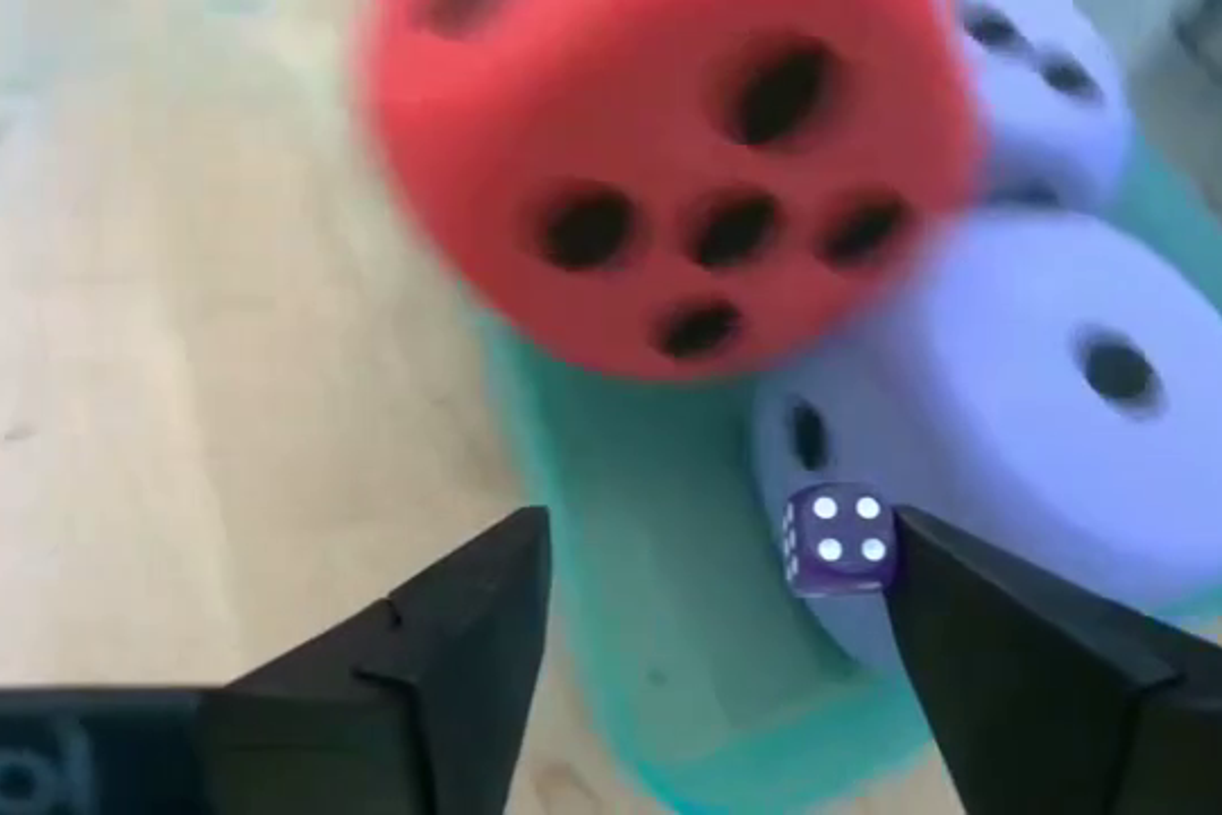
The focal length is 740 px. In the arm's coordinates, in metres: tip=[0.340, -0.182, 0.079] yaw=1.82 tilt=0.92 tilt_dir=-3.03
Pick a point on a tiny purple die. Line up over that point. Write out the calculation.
Tiny purple die: at (842, 539)
Going straight down, the gripper lands at: (627, 656)
Gap right in the picture ≈ 0.016 m
Gap up in the picture ≈ -0.003 m
Picture right, in the arm's axes = (cos(yaw), sin(yaw)) = (cos(1.82), sin(1.82)) = (-0.247, 0.969)
Picture up, in the arm's axes = (-sin(yaw), cos(yaw)) = (-0.969, -0.247)
Move = gap right × picture right + gap up × picture up = 0.016 × (-0.247, 0.969) + (-0.003) × (-0.969, -0.247) = (-0.001, 0.016) m
New position = tip + move = (0.340, -0.182) + (-0.001, 0.016) = (0.339, -0.166) m
Distance to move = √((-0.001)² + 0.016²) = 0.016 m
Already lined up (within 0.02 m)? 0.016 < 0.02, so yes
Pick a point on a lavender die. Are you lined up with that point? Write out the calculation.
Lavender die: at (1091, 431)
Going straight down, the gripper lands at: (627, 656)
Gap right in the picture ≈ 0.069 m
Gap up in the picture ≈ 0.023 m
Picture right, in the arm's axes = (cos(yaw), sin(yaw)) = (cos(1.82), sin(1.82)) = (-0.247, 0.969)
Picture up, in the arm's axes = (-sin(yaw), cos(yaw)) = (-0.969, -0.247)
Move = gap right × picture right + gap up × picture up = 0.069 × (-0.247, 0.969) + 0.023 × (-0.969, -0.247) = (-0.039, 0.061) m
New position = tip + move = (0.340, -0.182) + (-0.039, 0.061) = (0.301, -0.121) m
Distance to move = √((-0.039)² + 0.061²) = 0.072 m
Lined up (within 0.02 m)? 0.072 ≥ 0.02, so no
